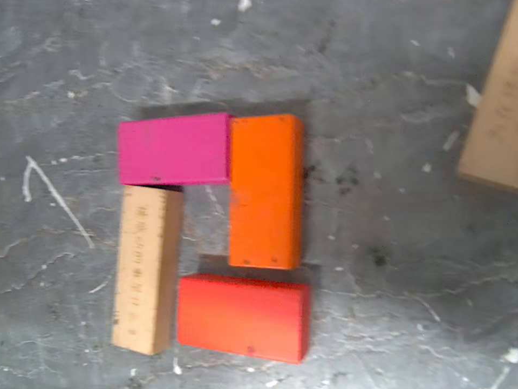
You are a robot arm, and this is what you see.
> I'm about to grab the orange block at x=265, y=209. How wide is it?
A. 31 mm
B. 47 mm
A.
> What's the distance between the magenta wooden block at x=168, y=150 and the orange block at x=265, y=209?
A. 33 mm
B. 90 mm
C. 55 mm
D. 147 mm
C.
